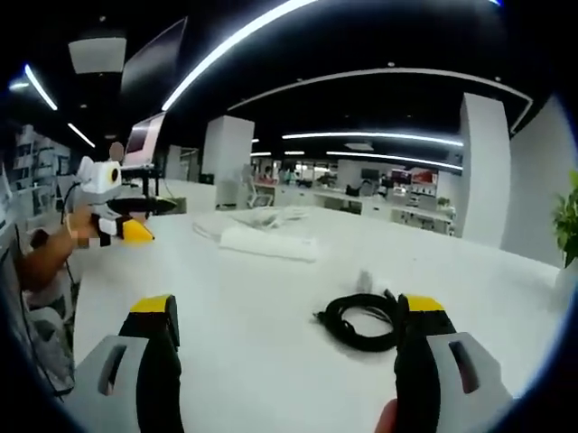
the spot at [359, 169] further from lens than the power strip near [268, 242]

yes

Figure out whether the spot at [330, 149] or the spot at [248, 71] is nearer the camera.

the spot at [248, 71]

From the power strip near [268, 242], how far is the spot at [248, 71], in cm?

around 351 cm

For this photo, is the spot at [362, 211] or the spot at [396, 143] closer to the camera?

the spot at [362, 211]

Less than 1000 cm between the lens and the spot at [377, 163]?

yes

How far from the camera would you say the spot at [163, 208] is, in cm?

around 31 cm

